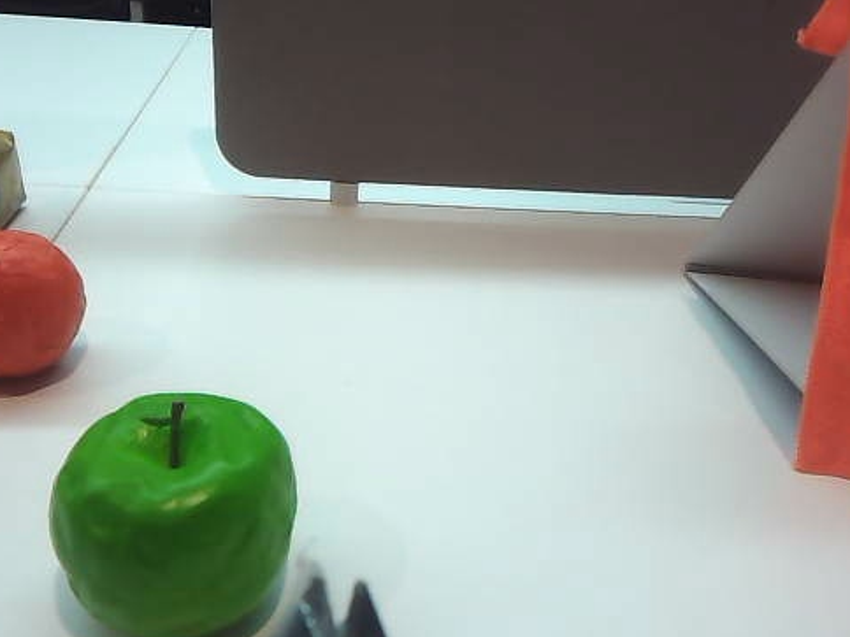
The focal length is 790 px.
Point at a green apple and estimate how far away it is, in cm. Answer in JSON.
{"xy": [171, 516], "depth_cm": 24.0}
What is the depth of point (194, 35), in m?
1.20
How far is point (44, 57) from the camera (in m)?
0.99
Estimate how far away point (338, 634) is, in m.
0.28
